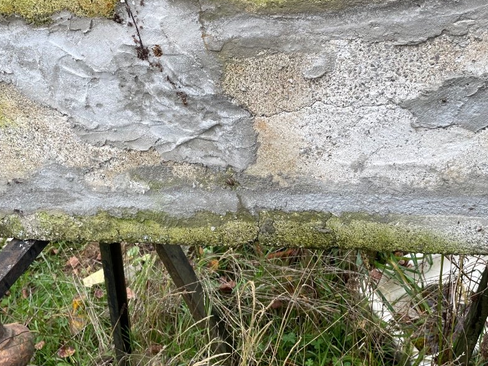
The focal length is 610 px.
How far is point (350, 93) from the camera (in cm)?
97.2
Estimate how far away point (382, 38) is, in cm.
91.9
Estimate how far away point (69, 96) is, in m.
1.064
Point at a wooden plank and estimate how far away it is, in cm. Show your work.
Position in the image: (116, 296)
Endpoints: (110, 243), (123, 357)
Span in the image = sqrt((123 - 110)^2 + (357 - 243)^2) = 115 px
Real span: about 28.0 cm
Depth = focal length * real span / span in the image = 610 * 28.0 / 115 = 148.5 cm
